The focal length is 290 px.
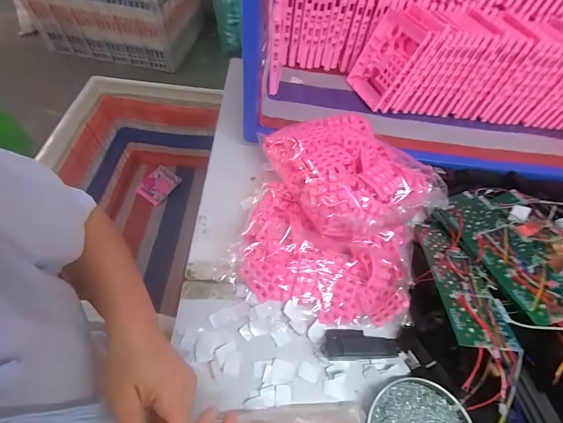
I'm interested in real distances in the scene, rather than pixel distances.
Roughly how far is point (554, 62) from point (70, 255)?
83.5 cm

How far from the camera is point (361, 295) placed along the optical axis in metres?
0.437

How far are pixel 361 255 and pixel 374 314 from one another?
0.084m

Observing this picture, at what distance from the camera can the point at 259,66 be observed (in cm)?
49.9

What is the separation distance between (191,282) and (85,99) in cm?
104.3

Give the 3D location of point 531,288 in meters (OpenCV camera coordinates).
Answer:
(0.324, 0.100, 0.372)

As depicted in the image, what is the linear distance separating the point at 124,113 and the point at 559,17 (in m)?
1.292

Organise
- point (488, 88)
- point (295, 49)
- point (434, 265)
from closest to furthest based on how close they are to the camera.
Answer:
point (434, 265) → point (488, 88) → point (295, 49)

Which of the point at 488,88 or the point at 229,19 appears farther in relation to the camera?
the point at 229,19

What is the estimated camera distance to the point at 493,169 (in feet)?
1.835

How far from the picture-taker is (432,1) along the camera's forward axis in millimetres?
594

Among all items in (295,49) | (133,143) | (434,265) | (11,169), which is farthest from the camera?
(133,143)

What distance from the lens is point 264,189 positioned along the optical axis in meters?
0.490

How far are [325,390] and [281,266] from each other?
0.172m

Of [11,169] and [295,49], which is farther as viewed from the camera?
[295,49]

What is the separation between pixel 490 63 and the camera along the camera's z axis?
555 mm

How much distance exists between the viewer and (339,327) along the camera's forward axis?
42.0cm

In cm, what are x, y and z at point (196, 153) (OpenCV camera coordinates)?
(-38.3, -25.9, 130.0)

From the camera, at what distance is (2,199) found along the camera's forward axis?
242mm

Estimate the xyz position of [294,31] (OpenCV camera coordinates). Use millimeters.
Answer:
(29, -404, 653)

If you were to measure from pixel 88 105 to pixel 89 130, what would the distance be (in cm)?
10.4

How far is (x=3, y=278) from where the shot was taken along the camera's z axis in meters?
0.232

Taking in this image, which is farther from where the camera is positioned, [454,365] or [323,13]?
[323,13]
